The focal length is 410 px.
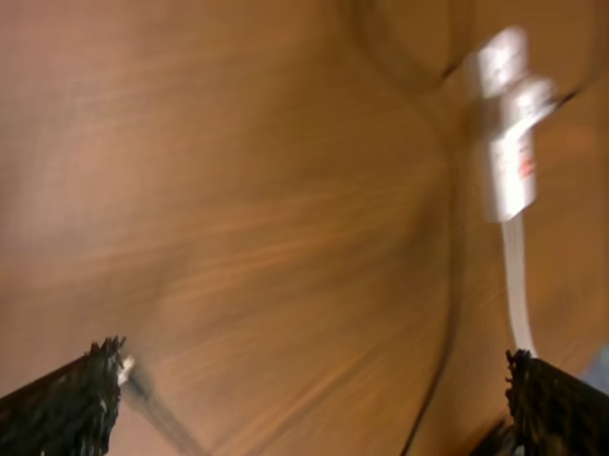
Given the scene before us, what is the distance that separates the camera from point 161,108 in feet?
0.924

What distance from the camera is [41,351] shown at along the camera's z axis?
0.805 ft

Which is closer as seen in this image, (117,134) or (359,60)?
(117,134)

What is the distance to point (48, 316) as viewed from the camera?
0.811 ft

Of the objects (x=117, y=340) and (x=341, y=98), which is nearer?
(x=117, y=340)

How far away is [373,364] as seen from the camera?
41.1 cm

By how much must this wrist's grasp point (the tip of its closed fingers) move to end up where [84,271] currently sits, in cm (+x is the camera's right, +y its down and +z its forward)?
(-13.8, -0.7, 16.2)

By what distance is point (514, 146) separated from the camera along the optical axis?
0.492 m

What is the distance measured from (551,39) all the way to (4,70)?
691 mm

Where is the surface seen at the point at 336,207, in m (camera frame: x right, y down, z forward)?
(0.030, -0.019, 0.375)

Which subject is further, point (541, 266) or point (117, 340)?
point (541, 266)

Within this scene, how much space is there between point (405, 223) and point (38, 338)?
0.330 metres

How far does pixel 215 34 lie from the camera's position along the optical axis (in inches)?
11.88

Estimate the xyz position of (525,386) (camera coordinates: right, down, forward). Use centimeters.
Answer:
(4.9, 3.5, 8.9)

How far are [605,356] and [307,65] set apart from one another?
842 mm

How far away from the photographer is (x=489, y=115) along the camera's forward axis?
46.7 centimetres

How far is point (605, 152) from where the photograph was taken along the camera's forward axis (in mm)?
748

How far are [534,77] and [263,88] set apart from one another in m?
0.463

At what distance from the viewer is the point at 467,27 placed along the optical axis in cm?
48.5

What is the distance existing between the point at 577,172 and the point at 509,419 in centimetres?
42.6

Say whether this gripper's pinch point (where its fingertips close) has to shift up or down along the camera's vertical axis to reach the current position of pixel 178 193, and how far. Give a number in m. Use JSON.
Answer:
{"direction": "up", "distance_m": 0.058}

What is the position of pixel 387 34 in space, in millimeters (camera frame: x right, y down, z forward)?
(83, -193, 406)

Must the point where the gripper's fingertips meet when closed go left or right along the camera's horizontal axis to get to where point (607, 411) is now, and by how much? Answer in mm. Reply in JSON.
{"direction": "right", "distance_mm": 47}

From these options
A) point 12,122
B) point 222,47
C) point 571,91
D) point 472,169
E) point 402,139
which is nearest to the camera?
point 12,122

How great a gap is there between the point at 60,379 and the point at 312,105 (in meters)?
0.313

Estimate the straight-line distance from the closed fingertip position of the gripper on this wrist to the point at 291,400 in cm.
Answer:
28.3

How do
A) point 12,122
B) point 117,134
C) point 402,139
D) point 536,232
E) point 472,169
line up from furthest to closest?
point 536,232
point 472,169
point 402,139
point 117,134
point 12,122
